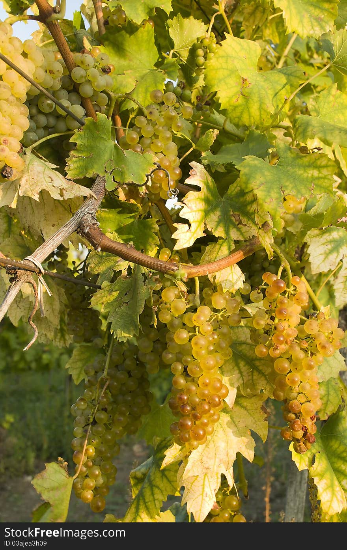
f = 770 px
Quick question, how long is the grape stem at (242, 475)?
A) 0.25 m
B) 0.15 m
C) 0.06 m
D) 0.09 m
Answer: C
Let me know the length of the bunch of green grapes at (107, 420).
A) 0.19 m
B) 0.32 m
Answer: A
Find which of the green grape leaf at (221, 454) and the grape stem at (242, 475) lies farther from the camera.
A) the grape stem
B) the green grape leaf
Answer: A
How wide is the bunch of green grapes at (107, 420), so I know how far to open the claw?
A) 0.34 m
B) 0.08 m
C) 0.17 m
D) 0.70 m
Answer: B
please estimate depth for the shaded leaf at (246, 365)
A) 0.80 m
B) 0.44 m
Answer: A
